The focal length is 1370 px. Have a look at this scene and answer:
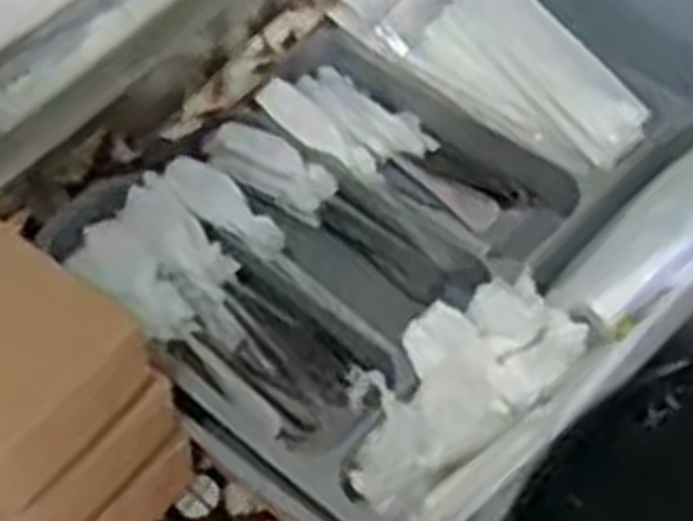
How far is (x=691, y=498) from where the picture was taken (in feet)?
2.22

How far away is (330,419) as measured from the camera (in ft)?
2.48

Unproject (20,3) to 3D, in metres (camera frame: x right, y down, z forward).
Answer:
(-0.185, -0.146, 0.783)

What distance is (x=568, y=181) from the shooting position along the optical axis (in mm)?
793

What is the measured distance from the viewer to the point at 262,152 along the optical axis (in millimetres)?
835

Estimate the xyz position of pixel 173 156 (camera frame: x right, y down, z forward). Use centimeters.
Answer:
(-10.5, -6.4, 83.7)

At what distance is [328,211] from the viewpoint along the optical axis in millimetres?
822

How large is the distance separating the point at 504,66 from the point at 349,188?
0.12 metres

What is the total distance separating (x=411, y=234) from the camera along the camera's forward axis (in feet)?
2.65

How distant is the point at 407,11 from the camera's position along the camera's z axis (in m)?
0.85

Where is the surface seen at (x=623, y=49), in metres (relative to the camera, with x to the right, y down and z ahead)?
(0.190, -0.144, 0.922)

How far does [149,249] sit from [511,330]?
23.3 cm

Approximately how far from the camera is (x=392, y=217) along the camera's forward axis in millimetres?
812

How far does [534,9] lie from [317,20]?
0.463 ft

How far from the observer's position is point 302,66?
2.876 feet

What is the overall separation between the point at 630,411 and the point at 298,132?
0.27 m

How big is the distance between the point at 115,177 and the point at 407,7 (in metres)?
0.21
